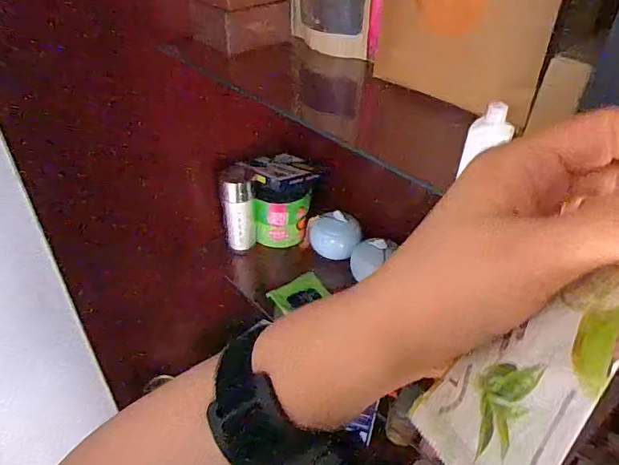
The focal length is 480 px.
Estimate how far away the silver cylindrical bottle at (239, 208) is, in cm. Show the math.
Edge pixels: (232, 165), (242, 252)
True size ≈ 17.8 cm
Size in pixels = sqrt((242 - 232)^2 + (252 - 165)^2) = 88 px
Distance from the camera = focal length * true size / size in pixels = 480 * 17.8 / 88 = 97.1 cm
